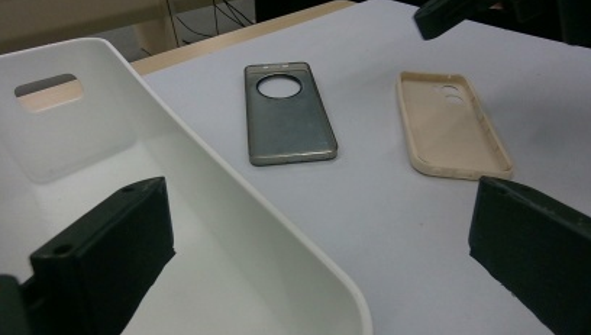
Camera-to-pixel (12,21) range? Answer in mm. 1225 mm
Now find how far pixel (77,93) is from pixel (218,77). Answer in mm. 190 mm
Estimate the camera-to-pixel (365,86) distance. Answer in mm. 378 mm
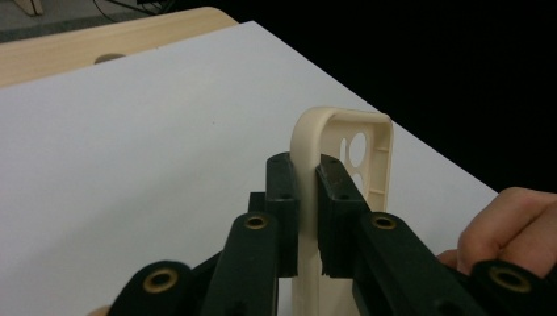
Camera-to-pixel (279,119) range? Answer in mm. 361 mm
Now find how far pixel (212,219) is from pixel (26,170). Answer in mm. 155 mm
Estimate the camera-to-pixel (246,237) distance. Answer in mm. 65 mm
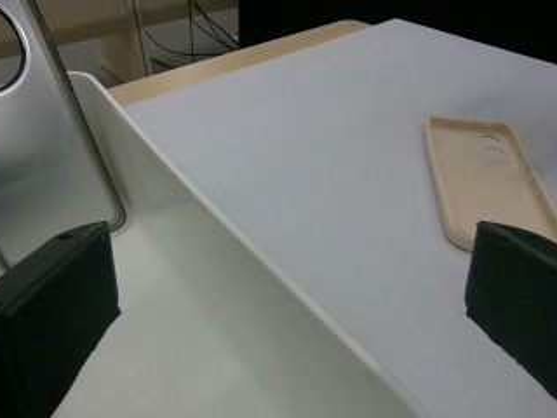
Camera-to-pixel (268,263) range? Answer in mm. 129 mm
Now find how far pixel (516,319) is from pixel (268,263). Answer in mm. 72 mm
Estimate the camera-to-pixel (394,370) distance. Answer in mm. 203 mm
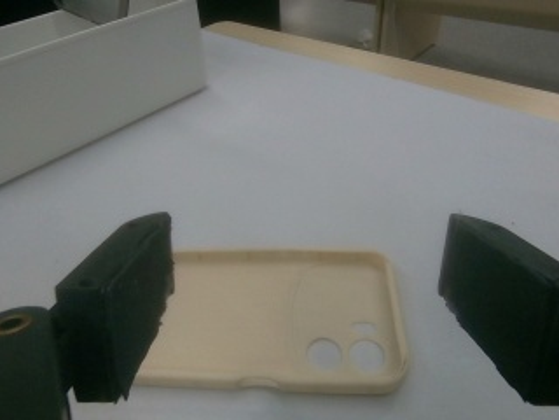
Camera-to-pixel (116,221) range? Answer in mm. 276 mm
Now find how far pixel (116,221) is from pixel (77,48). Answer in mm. 154 mm
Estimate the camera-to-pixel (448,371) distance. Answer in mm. 176 mm
